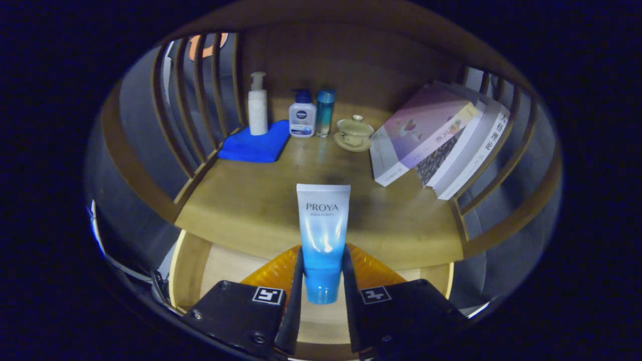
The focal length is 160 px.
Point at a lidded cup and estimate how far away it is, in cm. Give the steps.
Pixel: (354, 132)
Edges: (337, 128), (369, 137)
Apparent size = sqrt((369 - 337)^2 + (137 - 128)^2) = 33 px
True size: about 6.8 cm
Distance from the camera = focal length * true size / apparent size = 160 * 6.8 / 33 = 33.0 cm
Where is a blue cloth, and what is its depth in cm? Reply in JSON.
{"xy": [253, 146], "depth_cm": 29.0}
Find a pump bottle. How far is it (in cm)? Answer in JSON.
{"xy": [258, 104], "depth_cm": 29.0}
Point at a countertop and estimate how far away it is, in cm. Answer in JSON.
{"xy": [250, 200], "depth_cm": 23.3}
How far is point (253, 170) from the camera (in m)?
0.279
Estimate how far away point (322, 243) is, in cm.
12.2
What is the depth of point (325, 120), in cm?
34.0
